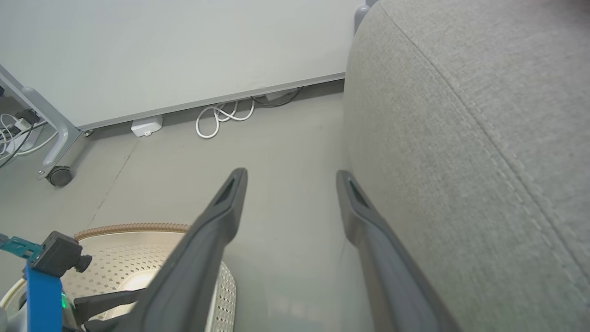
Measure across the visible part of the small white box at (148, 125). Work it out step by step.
Physical span: about 10.1 cm
Opposite edges: (131, 130), (162, 123)
Span in pixels = sqrt((162 - 131)^2 + (130 - 123)^2) = 32 px
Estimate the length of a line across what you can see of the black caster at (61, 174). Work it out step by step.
Physical span: about 6.5 cm
Opposite edges: (52, 184), (68, 167)
Span in pixels = sqrt((68 - 52)^2 + (184 - 167)^2) = 23 px
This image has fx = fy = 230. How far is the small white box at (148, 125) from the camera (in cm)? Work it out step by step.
Distance from the camera = focal length * physical span / span in pixels = 230 * 10.1 / 32 = 72.6 cm
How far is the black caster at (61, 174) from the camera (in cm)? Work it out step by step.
Distance from the camera = focal length * physical span / span in pixels = 230 * 6.5 / 23 = 65.0 cm
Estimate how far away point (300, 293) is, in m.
0.39
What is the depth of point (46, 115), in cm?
65.8
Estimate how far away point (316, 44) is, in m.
0.59
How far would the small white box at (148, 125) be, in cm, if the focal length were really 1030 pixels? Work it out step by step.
Distance from the camera = focal length * physical span / span in pixels = 1030 * 10.1 / 32 = 325.1 cm
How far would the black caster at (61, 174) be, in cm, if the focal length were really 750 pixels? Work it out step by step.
Distance from the camera = focal length * physical span / span in pixels = 750 * 6.5 / 23 = 212.0 cm
